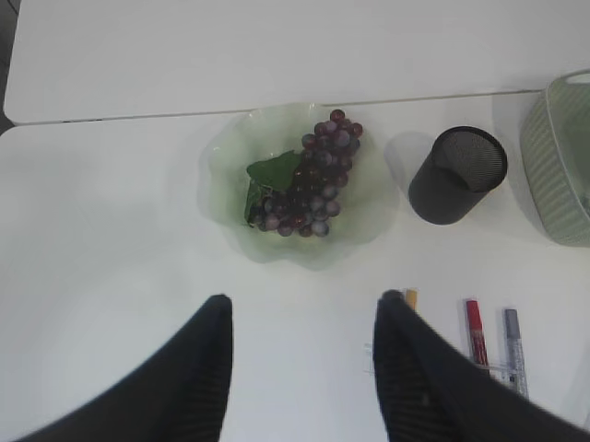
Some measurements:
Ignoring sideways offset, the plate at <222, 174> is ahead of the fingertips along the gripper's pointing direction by 421 millimeters.
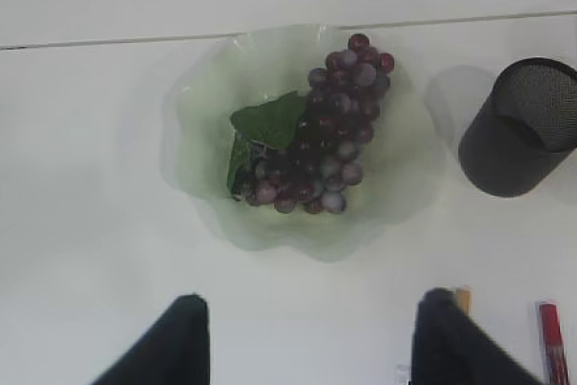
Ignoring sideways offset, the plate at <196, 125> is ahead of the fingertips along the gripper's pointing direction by 420 millimeters.
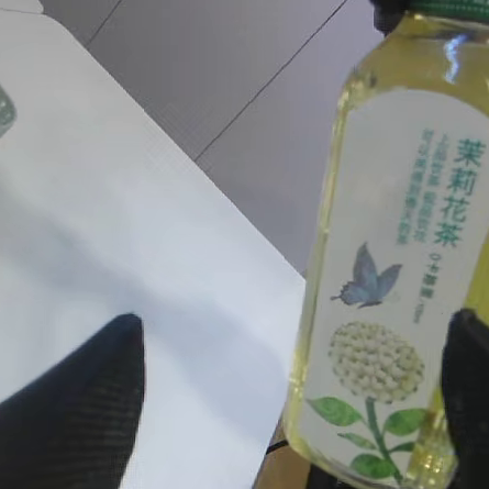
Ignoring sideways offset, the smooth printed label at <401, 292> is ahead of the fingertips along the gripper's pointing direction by 20 millimeters.
